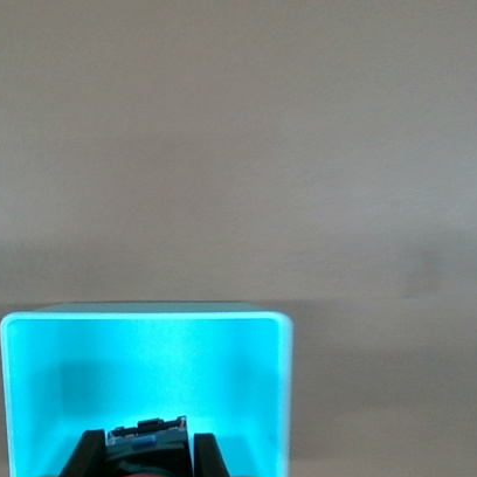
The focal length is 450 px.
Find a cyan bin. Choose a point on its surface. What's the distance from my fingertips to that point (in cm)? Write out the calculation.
Where the fingertips would meet: pixel (150, 457), depth ~ 16.4 cm
Cyan bin: pixel (101, 365), depth ~ 29.8 cm
Forward = object depth - fingertip depth = 29.8 - 16.4 = 13.4 cm
Right of the fingertips ~ -4.1 cm
Down from the fingertips ~ -1.0 cm
Distance = sqrt(forward**2 + right**2 + down**2) = sqrt(13.4**2 + (-4.1)**2 + (-1.0)**2) = 14.0 cm
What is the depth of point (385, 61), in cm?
26.7
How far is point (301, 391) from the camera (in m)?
0.30
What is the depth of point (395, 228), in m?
0.28
